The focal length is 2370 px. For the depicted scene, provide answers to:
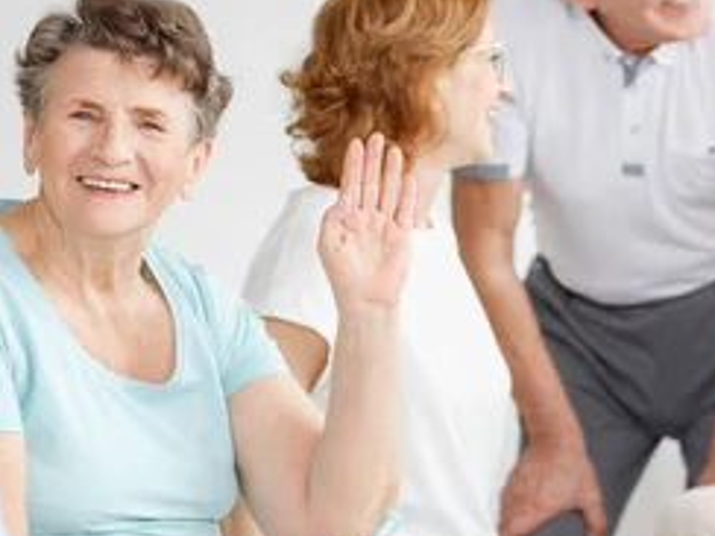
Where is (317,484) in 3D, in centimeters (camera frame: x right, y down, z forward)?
(-4, 20, 219)

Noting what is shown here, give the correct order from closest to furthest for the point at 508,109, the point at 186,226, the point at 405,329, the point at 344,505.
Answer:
the point at 344,505 → the point at 405,329 → the point at 508,109 → the point at 186,226

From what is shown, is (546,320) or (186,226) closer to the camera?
(546,320)

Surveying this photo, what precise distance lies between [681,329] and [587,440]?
22cm

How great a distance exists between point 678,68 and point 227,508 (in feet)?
4.65

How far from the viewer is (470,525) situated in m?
2.66

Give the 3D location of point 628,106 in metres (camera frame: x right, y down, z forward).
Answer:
(0.39, -0.23, 3.43)

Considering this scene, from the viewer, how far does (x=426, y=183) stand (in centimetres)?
276

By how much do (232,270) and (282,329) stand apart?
306cm

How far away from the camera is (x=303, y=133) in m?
2.84

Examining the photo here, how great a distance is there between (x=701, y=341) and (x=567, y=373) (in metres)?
0.20

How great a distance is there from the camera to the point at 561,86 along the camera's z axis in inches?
136

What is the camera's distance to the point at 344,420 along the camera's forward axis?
7.09 ft

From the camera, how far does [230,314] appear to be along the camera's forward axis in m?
2.31

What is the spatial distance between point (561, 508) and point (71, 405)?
1331 millimetres

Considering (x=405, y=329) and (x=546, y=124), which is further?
(x=546, y=124)

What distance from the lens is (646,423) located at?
356 cm

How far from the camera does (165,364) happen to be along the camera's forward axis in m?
2.24

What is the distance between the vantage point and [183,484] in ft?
7.19

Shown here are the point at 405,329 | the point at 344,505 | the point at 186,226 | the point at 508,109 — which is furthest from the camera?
the point at 186,226

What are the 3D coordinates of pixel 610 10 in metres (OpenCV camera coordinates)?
(0.36, -0.37, 3.42)

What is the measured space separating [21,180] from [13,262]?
356 centimetres

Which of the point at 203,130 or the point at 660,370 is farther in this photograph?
the point at 660,370
